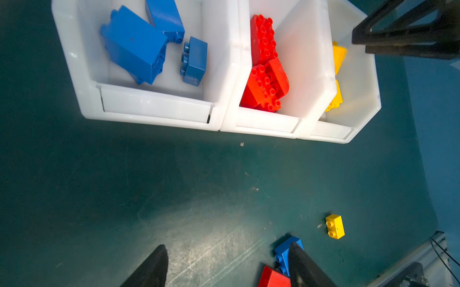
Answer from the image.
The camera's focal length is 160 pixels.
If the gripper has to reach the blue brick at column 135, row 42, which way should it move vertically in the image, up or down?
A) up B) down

A)

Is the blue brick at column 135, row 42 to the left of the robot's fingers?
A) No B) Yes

B)

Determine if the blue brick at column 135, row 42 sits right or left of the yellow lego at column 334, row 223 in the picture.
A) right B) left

B)

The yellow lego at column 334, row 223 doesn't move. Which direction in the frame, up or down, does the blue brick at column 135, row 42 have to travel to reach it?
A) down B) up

A)

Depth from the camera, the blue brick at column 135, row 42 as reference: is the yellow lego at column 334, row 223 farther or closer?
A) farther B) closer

A)

